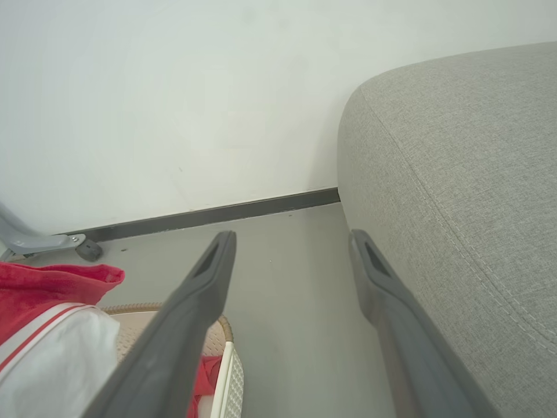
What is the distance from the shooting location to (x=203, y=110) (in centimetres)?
56.9

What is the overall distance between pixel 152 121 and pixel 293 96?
280mm

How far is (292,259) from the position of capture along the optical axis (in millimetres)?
610

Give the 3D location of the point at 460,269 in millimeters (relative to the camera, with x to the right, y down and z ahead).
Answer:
(130, 43, 186)

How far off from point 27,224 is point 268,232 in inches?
24.74

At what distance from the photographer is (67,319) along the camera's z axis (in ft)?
0.861

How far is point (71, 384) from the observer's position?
0.820ft

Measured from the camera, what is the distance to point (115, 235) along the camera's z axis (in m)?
0.777

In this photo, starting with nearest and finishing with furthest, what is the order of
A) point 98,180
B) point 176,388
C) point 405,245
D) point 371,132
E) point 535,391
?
1. point 176,388
2. point 535,391
3. point 405,245
4. point 371,132
5. point 98,180

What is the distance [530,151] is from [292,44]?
0.407 metres

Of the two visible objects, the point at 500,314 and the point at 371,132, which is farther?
the point at 371,132

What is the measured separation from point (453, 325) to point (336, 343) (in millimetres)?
311

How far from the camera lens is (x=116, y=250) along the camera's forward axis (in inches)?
29.51

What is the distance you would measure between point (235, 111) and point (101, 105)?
0.252 m

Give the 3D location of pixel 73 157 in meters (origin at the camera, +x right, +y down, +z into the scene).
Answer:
(-0.436, -0.109, 0.635)

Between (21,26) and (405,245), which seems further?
(21,26)

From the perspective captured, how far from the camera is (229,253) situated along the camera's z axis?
100mm

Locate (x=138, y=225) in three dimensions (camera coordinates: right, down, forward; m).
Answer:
(-0.361, 0.044, 0.761)

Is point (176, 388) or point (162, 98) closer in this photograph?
point (176, 388)

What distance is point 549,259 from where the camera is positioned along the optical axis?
0.154 m

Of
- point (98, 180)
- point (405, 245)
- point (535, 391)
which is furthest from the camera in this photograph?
point (98, 180)

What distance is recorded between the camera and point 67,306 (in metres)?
0.268

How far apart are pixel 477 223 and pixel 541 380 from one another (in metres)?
0.105
